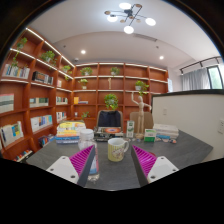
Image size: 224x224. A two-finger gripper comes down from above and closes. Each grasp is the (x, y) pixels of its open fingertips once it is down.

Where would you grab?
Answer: [[106, 146], [125, 147]]

